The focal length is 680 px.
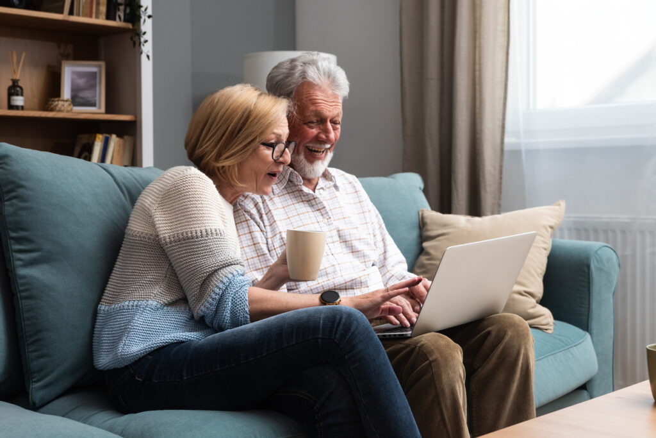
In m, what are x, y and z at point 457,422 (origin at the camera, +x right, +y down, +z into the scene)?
(0.28, 0.44, 1.47)

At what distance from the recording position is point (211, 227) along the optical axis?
4.34 feet

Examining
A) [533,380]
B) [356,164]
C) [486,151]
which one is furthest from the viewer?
[356,164]

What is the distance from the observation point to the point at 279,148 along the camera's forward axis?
63.1 inches

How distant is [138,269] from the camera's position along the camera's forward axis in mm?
1346

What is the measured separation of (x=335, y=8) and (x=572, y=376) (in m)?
2.45

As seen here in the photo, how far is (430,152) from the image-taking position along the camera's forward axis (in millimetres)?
3047

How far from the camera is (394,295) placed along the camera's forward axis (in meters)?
1.45

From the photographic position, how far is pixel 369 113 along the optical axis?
11.7 ft

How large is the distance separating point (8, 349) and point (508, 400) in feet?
3.64

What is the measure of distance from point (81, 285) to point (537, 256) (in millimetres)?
1410

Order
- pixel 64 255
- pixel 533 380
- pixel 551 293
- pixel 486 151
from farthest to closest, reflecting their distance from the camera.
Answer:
pixel 486 151, pixel 551 293, pixel 533 380, pixel 64 255

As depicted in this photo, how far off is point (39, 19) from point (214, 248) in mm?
2126

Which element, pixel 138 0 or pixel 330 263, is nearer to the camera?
pixel 330 263

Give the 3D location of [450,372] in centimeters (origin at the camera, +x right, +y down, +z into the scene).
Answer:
(27, 34, 149)

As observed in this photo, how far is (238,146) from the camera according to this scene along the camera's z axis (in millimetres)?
1543

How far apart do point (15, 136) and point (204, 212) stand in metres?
2.18

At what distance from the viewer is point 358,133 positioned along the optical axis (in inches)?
142

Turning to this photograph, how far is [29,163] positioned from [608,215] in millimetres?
2105

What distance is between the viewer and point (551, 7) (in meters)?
2.76

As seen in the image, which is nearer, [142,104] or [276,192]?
[276,192]

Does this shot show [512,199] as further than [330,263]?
Yes

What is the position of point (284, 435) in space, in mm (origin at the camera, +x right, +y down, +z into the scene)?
(-79, 391, 1221)
